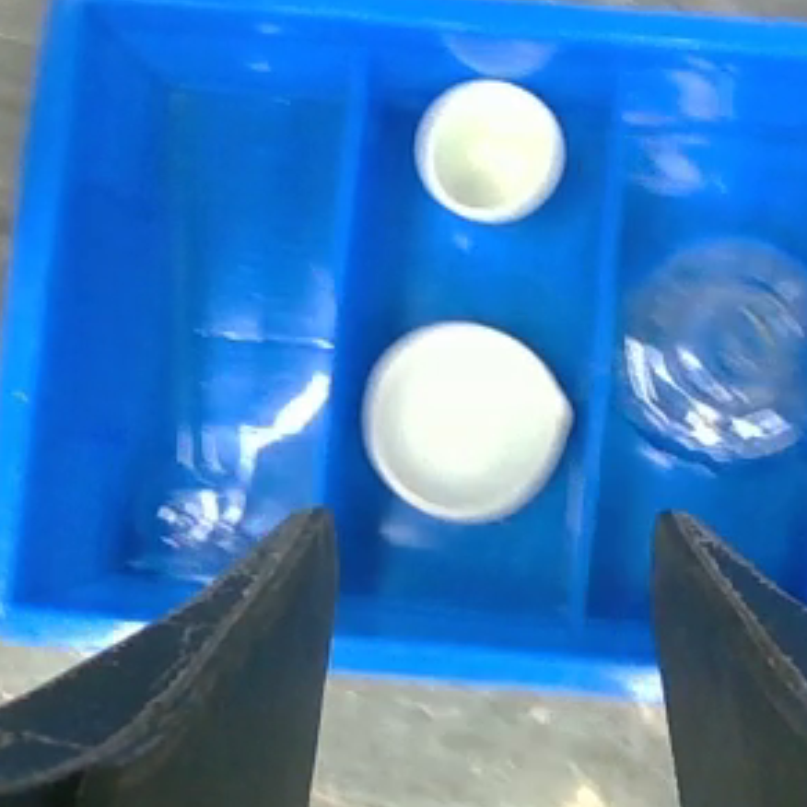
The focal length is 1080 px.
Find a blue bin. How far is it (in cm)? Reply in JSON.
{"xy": [230, 236], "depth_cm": 39.6}
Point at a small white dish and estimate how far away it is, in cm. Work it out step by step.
Location: (465, 410)
Edge pixels: (376, 364), (546, 477)
Apparent span = √((546 - 376)² + (477 - 364)²) = 204 px
Actual span ≈ 6.9 cm
Distance = focal length · actual span / apparent span = 1080 · 6.9 / 204 = 36.5 cm
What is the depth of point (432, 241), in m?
0.39
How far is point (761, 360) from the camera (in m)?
0.33
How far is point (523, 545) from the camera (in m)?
0.38
